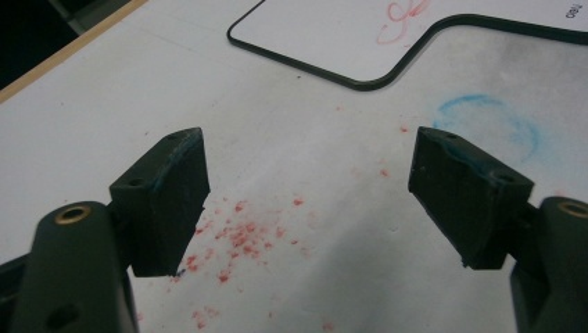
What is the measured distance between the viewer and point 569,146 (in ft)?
0.435

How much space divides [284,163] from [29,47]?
1.663 meters

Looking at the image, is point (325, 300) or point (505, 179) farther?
point (325, 300)

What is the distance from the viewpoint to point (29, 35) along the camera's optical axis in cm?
125.6

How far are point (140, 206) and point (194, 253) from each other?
89 mm

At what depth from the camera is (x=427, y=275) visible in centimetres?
11.8

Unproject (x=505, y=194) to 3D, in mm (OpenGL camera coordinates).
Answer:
(50, -7, -70)

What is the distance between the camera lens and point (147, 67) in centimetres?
27.0

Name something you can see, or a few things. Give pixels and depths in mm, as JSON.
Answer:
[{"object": "white table sheet", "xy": [139, 89], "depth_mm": 252}]

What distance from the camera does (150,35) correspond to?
0.306 metres

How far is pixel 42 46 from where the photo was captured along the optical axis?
1.299m

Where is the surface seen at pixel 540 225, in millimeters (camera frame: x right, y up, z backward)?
(57, -14, -68)

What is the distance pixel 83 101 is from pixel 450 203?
0.300 metres

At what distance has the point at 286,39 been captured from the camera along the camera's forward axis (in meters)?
0.231

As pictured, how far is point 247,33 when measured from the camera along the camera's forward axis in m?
0.252

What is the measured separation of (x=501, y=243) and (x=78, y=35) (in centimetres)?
172.6

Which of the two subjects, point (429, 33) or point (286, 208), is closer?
point (286, 208)

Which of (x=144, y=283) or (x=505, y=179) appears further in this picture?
(x=144, y=283)
